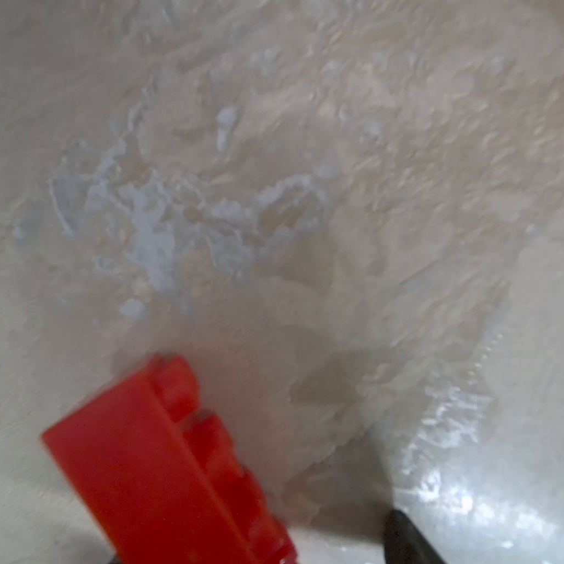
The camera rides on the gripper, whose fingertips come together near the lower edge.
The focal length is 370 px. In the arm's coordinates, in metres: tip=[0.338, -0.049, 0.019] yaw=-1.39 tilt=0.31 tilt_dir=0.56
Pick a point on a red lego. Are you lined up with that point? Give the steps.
Red lego: at (178, 512)
Spot straight below the gripper: (270, 529)
Error right in the picture ≈ -0.013 m
Error up in the picture ≈ 0.025 m
Picture right, in the arm's axes = (cos(yaw), sin(yaw)) = (cos(-1.39), sin(-1.39)) = (0.180, -0.984)
Picture up, in the arm's axes = (-sin(yaw), cos(yaw)) = (0.984, 0.180)
Move = error right × picture right + error up × picture up = -0.013 × (0.180, -0.984) + 0.025 × (0.984, 0.180) = (0.022, 0.017) m
New position = tip + move = (0.338, -0.049) + (0.022, 0.017) = (0.360, -0.032) m
Length of the move = √(0.022² + 0.017²) = 0.028 m
Lined up (within 0.02 m)? 0.028 ≥ 0.02, so no
